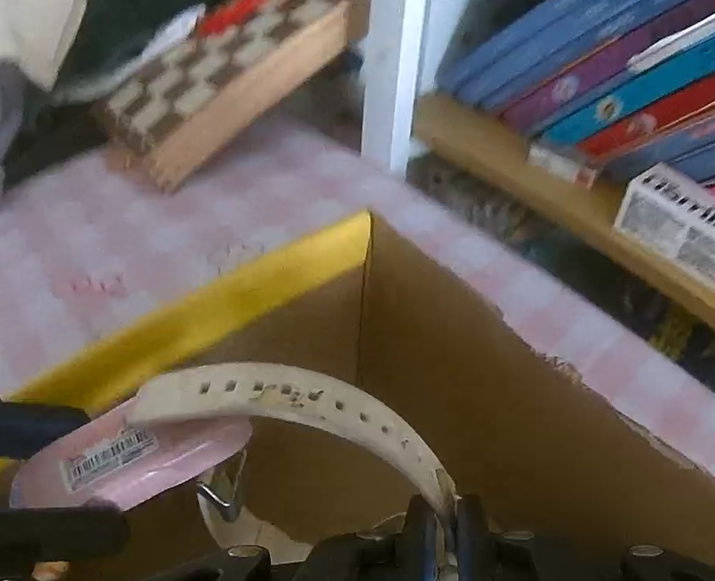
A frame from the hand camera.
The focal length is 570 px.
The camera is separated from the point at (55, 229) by 42 cm.
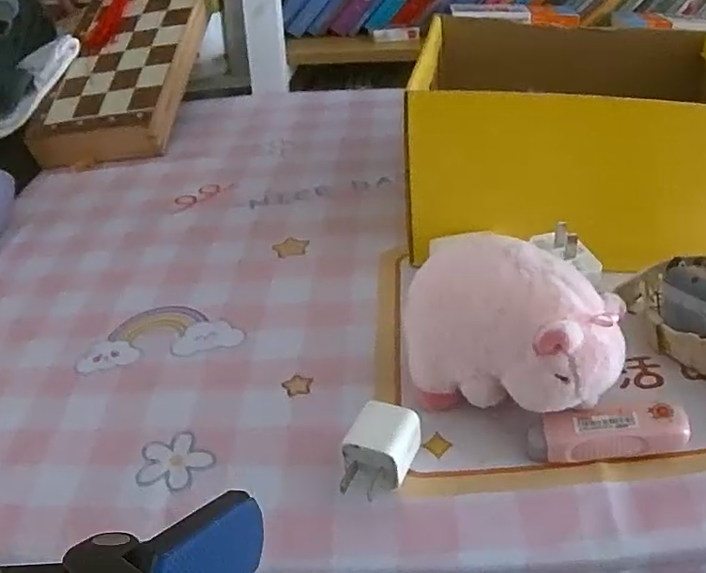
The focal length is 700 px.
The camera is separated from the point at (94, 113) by 63 cm.
